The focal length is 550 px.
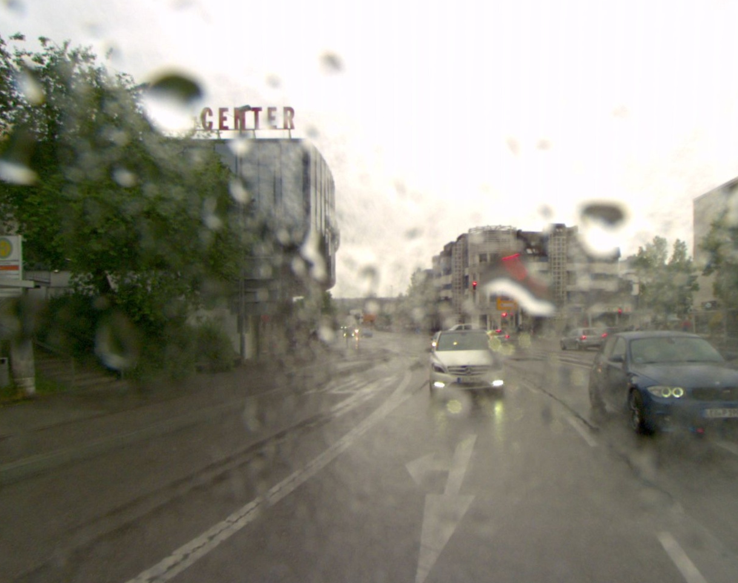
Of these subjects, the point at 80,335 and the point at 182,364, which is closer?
the point at 80,335

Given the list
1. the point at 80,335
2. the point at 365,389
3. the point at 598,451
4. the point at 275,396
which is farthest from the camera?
the point at 80,335

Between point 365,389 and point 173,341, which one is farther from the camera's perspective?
point 173,341

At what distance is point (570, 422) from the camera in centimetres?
916

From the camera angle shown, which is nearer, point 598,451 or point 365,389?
point 598,451

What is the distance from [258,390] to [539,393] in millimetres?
7473

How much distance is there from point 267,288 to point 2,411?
16.4 metres

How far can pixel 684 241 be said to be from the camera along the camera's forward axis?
47.4 metres

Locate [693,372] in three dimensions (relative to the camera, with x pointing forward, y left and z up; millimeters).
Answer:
(7847, -4856, -1215)

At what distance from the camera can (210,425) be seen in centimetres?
1039

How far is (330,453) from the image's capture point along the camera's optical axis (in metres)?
7.56

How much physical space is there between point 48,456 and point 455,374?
833 centimetres

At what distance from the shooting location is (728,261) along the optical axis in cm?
3337

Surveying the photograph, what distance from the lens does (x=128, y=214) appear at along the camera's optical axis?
15.2 meters

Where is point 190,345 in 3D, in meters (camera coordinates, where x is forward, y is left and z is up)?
(19.22, 6.05, -1.95)

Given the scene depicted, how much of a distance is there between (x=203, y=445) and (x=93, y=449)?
150 centimetres

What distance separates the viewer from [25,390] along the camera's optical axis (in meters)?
12.5

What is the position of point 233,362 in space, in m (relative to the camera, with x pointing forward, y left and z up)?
(22.93, 5.51, -3.04)

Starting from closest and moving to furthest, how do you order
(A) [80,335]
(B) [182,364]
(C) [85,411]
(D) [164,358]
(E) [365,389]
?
1. (C) [85,411]
2. (E) [365,389]
3. (A) [80,335]
4. (D) [164,358]
5. (B) [182,364]

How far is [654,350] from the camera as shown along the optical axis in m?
8.85

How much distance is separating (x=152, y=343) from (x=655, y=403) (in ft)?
48.5

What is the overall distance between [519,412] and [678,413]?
3.48 meters

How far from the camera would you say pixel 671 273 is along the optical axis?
46.2m
